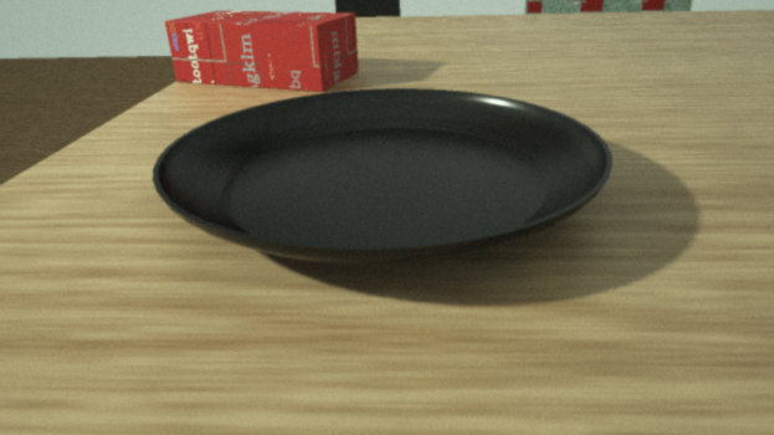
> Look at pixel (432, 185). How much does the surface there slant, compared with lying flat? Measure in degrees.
0
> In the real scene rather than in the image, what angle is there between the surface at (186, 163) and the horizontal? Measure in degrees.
40
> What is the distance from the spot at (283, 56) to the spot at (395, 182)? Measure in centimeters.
22.7
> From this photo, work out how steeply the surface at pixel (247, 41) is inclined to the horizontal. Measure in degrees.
90
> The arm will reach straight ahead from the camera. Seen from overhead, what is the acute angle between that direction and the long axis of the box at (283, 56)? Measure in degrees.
68
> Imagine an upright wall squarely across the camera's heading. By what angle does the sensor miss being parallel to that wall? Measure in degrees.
27
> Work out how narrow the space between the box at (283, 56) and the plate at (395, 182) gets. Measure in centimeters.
9.7
